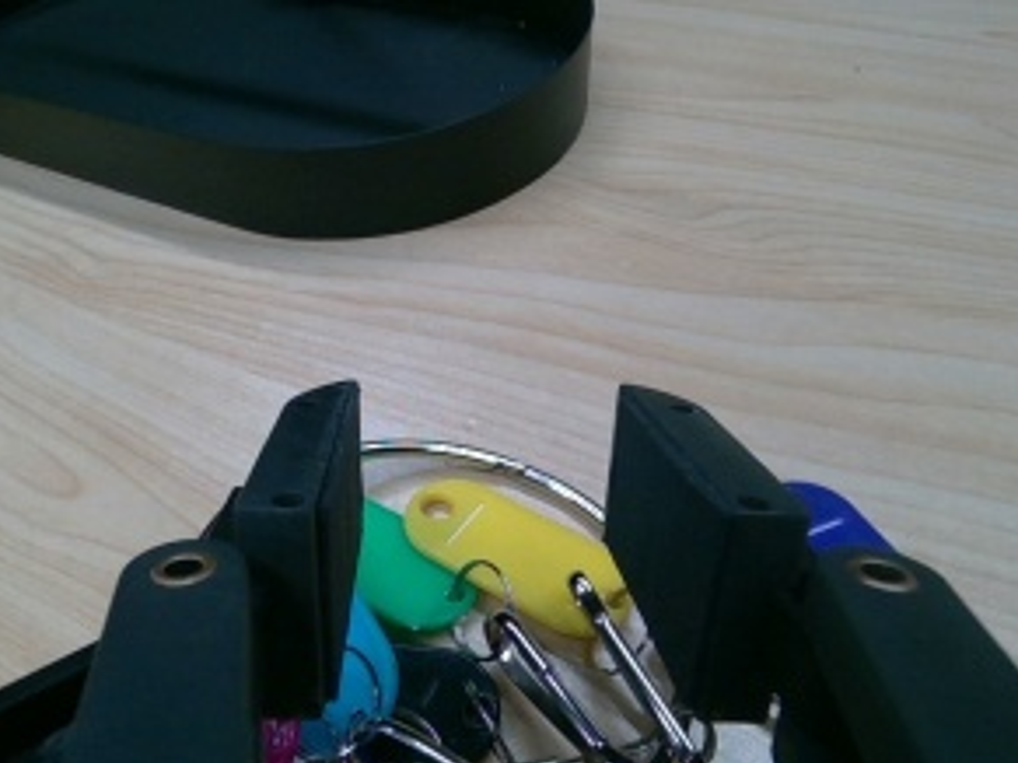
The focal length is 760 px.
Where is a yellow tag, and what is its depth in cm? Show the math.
Position in the image: (470, 523)
Opposite edges: (410, 502), (626, 610)
Span in the image = sqrt((626 - 410)^2 + (610 - 502)^2) = 241 px
Physical span ≈ 4.7 cm
Distance from the camera = focal length * physical span / span in the image = 760 * 4.7 / 241 = 14.8 cm
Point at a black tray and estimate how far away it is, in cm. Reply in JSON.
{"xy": [299, 117], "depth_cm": 27.2}
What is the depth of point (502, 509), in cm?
15.3
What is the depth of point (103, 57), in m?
0.321
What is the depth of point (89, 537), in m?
0.165
